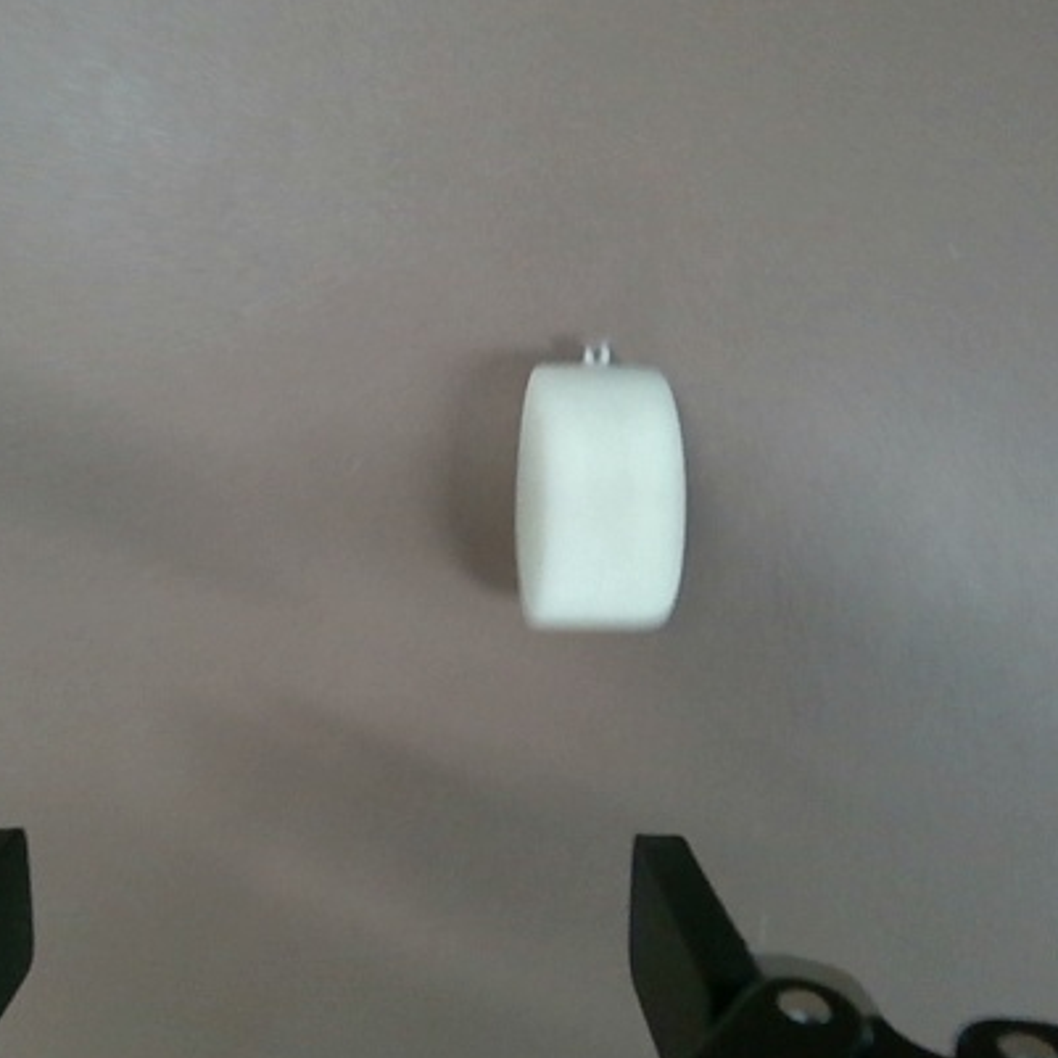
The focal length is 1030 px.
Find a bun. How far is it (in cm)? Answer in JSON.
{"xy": [602, 497], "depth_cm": 23.3}
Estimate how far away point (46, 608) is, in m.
0.27
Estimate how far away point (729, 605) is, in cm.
27.0
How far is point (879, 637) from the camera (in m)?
0.27
